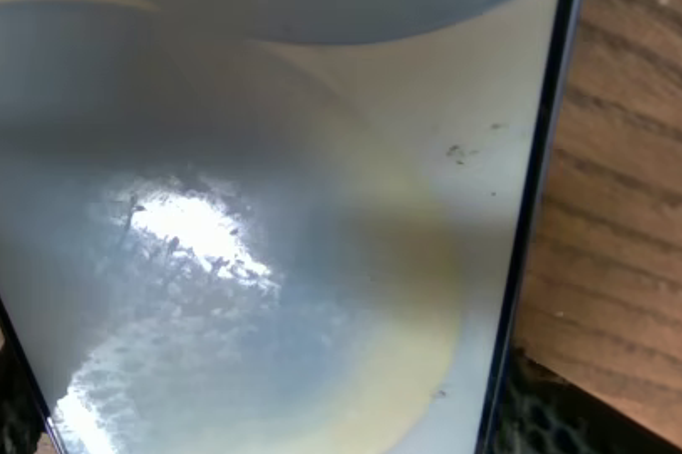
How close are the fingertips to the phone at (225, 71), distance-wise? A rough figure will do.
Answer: The phone at (225, 71) is 6 cm away.
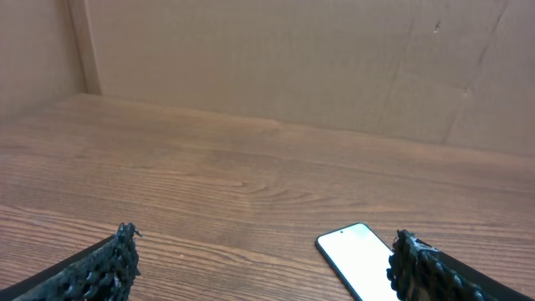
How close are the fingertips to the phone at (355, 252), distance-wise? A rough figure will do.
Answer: The phone at (355, 252) is 25 cm away.
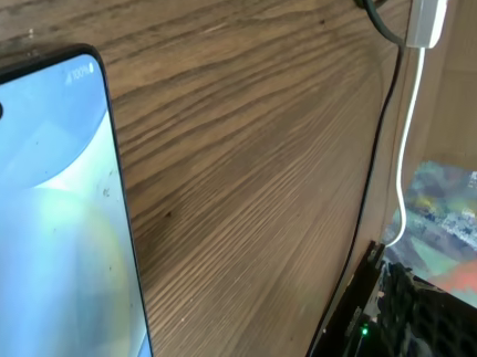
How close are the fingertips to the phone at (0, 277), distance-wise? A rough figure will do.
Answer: The phone at (0, 277) is 5 cm away.
